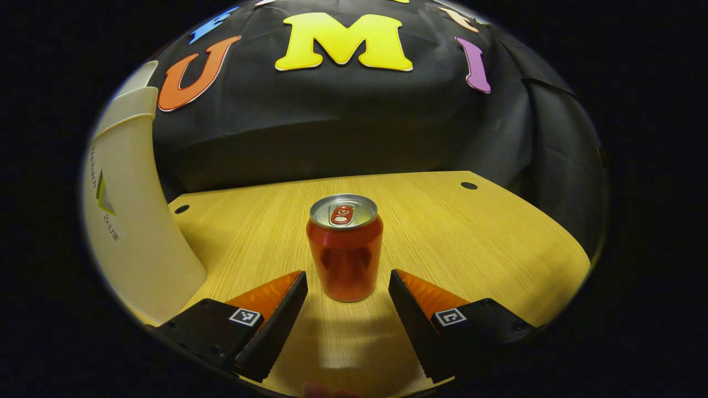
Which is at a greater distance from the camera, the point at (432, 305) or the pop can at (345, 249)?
The pop can at (345, 249)
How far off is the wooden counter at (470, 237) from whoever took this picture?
About 23 centimeters
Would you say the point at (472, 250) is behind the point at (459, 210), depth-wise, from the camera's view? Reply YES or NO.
NO
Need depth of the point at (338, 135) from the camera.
About 39 centimeters
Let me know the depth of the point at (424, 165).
About 47 centimeters
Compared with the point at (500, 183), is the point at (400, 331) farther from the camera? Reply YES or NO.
NO
